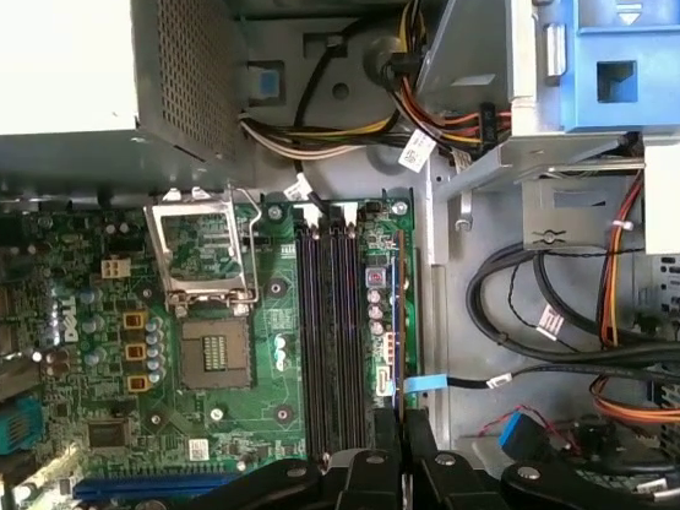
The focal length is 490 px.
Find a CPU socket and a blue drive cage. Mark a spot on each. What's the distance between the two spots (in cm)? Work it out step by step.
CPU socket: at (212, 350), depth ≈ 28.4 cm
Blue drive cage: at (637, 49), depth ≈ 12.6 cm
Offset across the image ≈ 19.2 cm
Depth offset = 28.4 - 12.6 = 15.8 cm
Distance = sqrt(offset across the image^2 + depth offset^2) = sqrt(19.2^2 + 15.8^2) = 24.9 cm
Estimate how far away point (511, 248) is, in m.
0.290
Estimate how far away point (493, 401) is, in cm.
30.6
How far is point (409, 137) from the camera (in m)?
0.278
